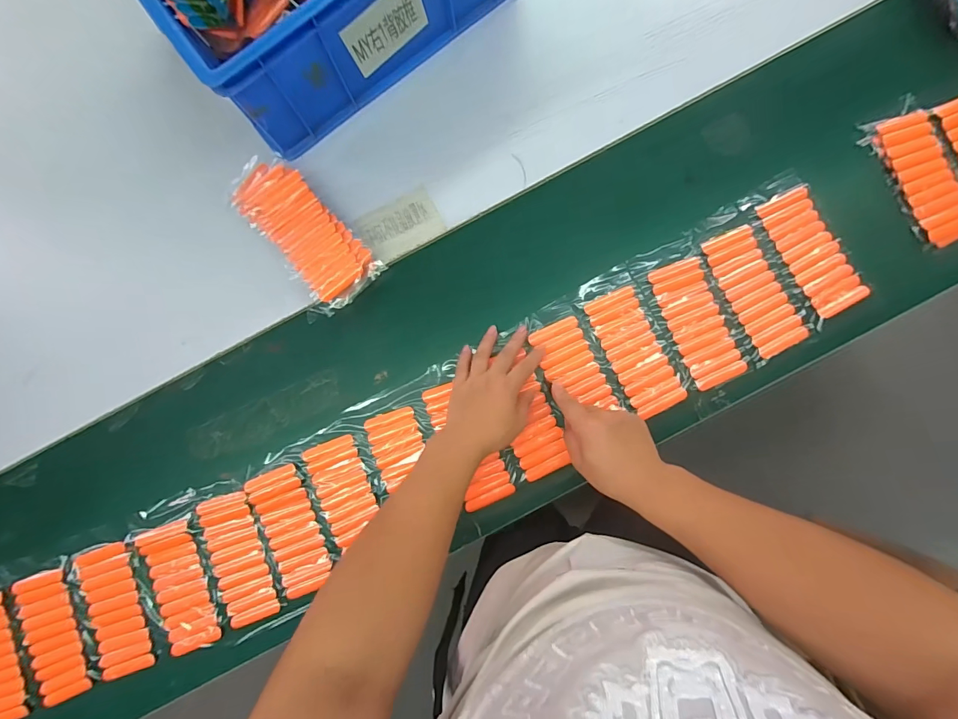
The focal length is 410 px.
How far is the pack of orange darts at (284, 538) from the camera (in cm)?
49.4
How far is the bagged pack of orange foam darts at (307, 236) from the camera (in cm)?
50.6
